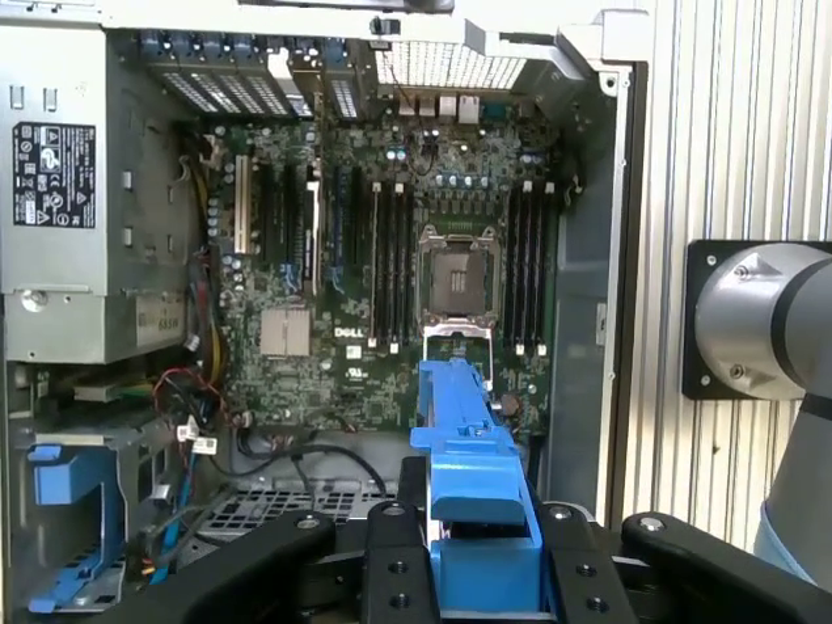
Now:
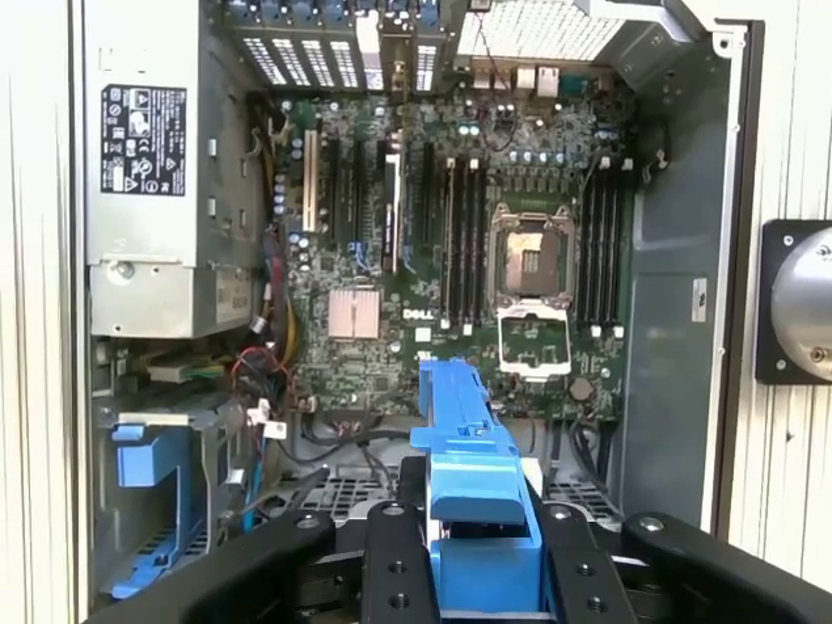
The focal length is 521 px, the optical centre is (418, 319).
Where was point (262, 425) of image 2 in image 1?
[191, 441]
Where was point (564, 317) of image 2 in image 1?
[488, 336]
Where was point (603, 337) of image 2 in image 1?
[528, 355]
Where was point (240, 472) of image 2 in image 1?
[166, 487]
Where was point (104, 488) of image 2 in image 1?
[24, 506]
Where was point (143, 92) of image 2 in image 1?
[53, 129]
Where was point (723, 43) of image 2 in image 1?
[610, 82]
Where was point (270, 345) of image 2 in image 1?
[200, 364]
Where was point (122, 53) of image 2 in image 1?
[33, 90]
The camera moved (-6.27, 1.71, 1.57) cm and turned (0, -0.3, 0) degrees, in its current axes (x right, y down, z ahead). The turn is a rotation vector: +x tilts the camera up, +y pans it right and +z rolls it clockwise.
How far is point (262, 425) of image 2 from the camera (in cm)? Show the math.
Same point in image 1: (191, 441)
Lens distortion: small
Without the rotation = (191, 441) rotated by (0, 0.3, 0) degrees = (194, 441)
Parallax in x = 194 - 262 = -68 px
Pixels from centre = 194 - 418 = -224 px
Depth = (focal length * move right - pixels from centre * move ahead) / parallax = (521 * (-6.27) - (-224) * 1.57) / (-68) = (-3266.67 - (-351.68)) / (-68) = -2914.99 / (-68) = 42.9 cm
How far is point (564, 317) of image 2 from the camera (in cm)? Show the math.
Same point in image 1: (488, 336)
Lens distortion: small
Without the rotation = (488, 336) rotated by (0, 0.3, 0) degrees = (491, 336)
Parallax in x = 491 - 564 = -73 px
Pixels from centre = 491 - 418 = 73 px
Depth = (focal length * move right - pixels from centre * move ahead) / parallax = (521 * (-6.27) - 73 * 1.57) / (-73) = (-3266.67 - 114.61) / (-73) = -3381.28 / (-73) = 46.3 cm
